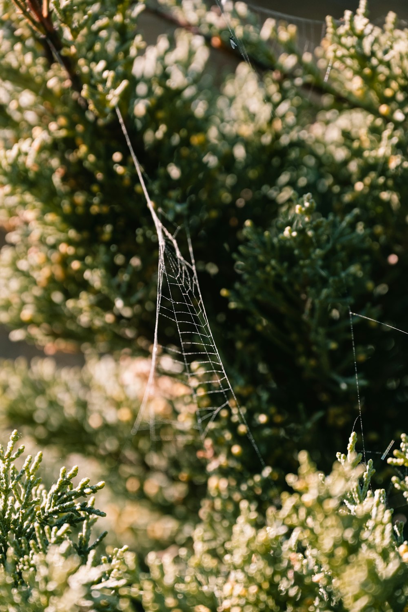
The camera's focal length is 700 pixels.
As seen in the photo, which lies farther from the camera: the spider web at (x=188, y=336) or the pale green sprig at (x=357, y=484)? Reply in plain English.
I'd go with the spider web.
